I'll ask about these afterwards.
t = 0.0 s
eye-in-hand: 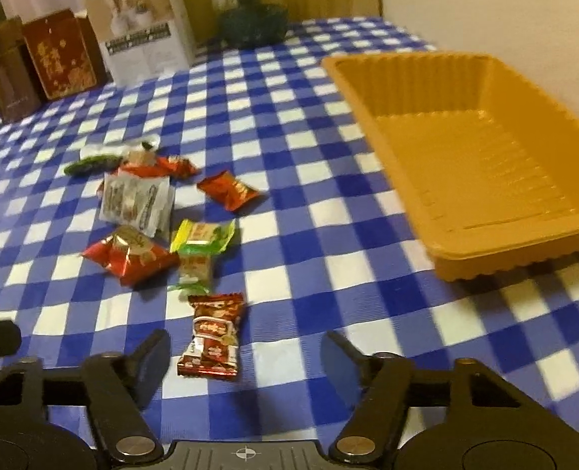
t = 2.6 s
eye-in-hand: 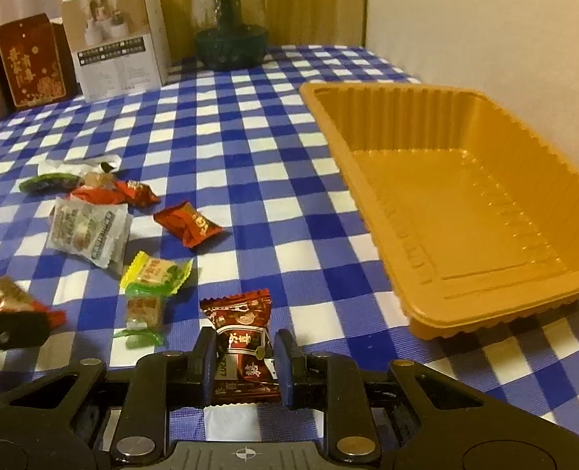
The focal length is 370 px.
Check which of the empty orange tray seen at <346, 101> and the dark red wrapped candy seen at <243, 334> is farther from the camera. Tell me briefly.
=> The empty orange tray is more distant.
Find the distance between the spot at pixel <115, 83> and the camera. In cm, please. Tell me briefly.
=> The spot at pixel <115, 83> sits about 50.5 centimetres away.
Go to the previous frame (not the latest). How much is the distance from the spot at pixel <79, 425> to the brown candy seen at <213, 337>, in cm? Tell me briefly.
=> 9.6 centimetres or so.
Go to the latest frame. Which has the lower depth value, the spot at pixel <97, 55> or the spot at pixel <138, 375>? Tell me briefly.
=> the spot at pixel <138, 375>
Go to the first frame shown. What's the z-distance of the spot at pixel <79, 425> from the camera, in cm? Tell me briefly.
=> 16.8 centimetres from the camera.
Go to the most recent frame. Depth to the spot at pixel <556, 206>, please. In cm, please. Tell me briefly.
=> Maybe 25.9 centimetres.
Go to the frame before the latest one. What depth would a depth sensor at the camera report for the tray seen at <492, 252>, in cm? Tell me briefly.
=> Somewhere near 16.4 centimetres.
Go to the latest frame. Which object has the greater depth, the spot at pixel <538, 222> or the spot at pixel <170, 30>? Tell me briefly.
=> The spot at pixel <170, 30> is the farther one.
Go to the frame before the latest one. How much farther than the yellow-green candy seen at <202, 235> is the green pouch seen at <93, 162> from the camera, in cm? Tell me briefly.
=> Estimated 9.8 centimetres.
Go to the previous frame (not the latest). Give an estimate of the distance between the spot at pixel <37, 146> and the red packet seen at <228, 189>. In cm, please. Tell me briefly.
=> My estimate is 36.0 centimetres.
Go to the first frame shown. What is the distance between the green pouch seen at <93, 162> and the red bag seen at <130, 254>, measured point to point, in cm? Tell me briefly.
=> 18.9 centimetres or so.
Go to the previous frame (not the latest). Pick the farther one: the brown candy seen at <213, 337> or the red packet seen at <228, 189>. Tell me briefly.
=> The red packet is the more distant one.
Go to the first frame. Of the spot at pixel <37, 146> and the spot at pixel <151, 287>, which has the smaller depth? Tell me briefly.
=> The spot at pixel <151, 287> is closest.
